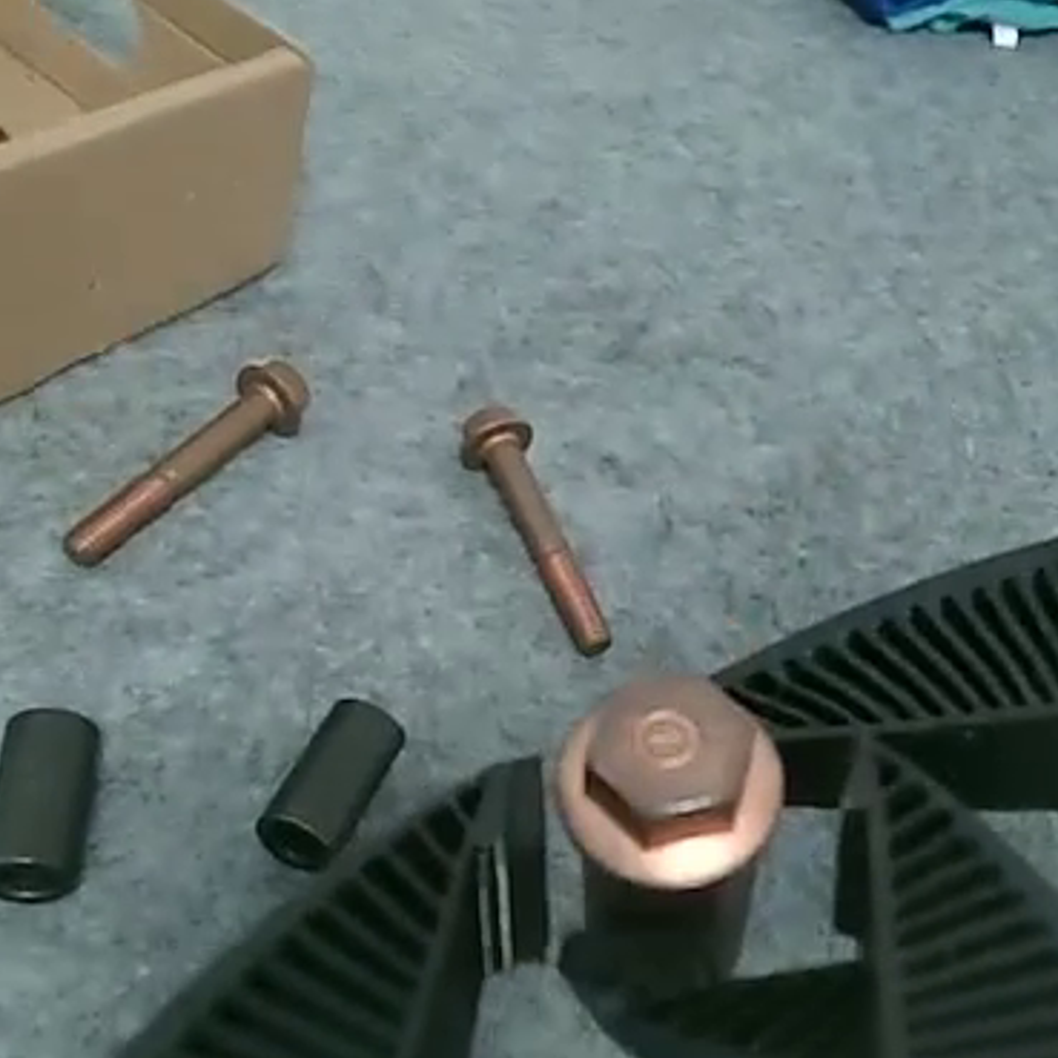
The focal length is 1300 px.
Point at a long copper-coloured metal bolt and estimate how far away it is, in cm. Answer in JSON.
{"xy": [270, 391], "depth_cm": 27.2}
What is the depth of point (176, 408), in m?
0.265
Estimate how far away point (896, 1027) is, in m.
0.087
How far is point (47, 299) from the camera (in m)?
0.260
